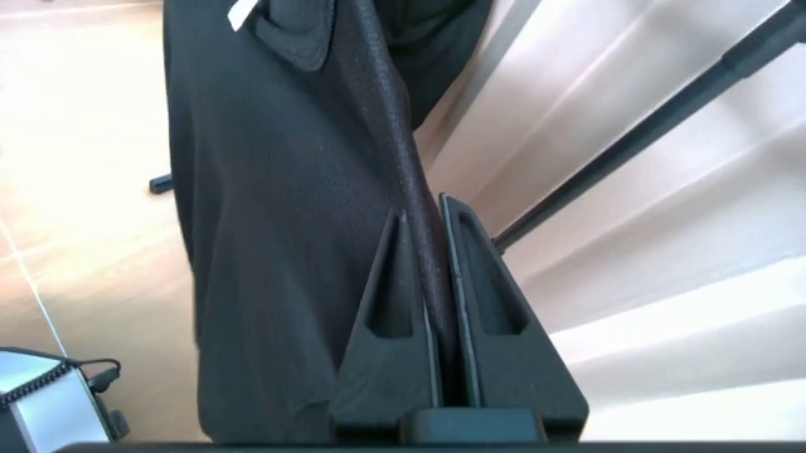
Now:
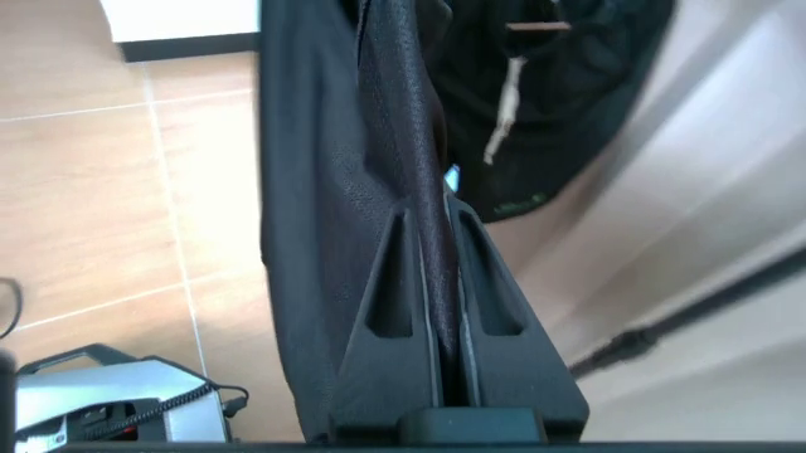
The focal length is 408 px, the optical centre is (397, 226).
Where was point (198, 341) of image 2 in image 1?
[48, 319]
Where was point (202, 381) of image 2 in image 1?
[56, 362]
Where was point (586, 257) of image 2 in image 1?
[455, 178]
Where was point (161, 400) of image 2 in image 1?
[4, 392]
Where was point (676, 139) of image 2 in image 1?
[523, 57]
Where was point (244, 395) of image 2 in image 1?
[116, 366]
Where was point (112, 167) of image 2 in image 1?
out of view
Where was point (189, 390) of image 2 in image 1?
[40, 374]
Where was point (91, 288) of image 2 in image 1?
out of view
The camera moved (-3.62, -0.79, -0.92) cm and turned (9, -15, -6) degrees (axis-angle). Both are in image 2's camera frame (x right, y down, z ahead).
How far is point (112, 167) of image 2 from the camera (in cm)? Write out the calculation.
Same point in image 1: out of view, so can't triangulate
Estimated depth ≈ 124.4 cm
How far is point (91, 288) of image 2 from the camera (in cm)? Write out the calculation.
Same point in image 1: out of view, so can't triangulate
Estimated depth ≈ 105.8 cm
